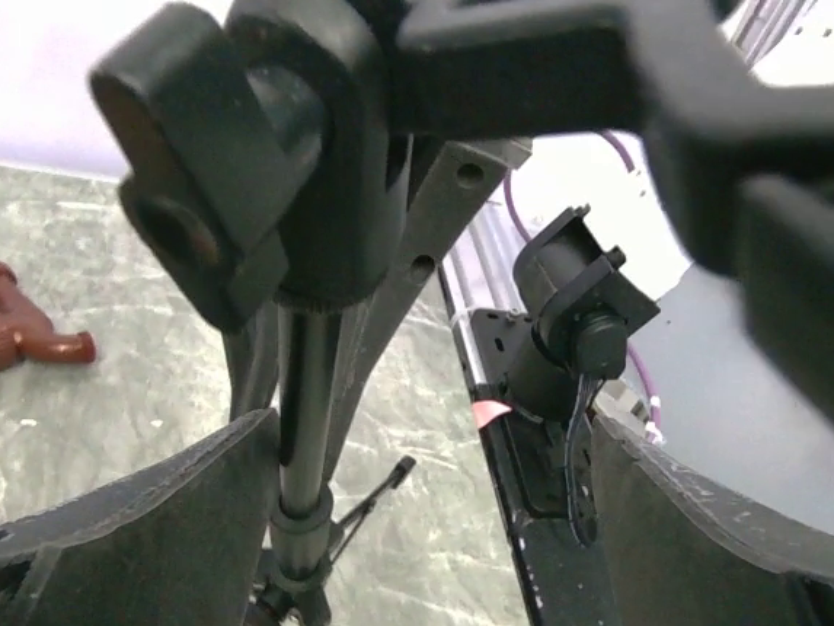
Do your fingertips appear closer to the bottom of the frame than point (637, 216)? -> yes
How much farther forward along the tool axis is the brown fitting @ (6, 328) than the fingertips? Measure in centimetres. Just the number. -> 15.7
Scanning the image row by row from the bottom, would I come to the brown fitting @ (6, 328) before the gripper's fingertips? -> no
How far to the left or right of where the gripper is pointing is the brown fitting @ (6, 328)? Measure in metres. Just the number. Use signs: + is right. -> -0.260
